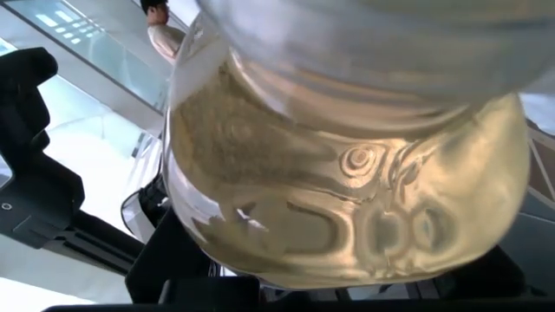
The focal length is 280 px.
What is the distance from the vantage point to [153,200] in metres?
0.738

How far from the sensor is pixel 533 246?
37.18 inches

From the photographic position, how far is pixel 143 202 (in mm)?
743

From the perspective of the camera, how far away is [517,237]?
3.240 feet

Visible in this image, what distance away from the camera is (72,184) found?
0.306 m
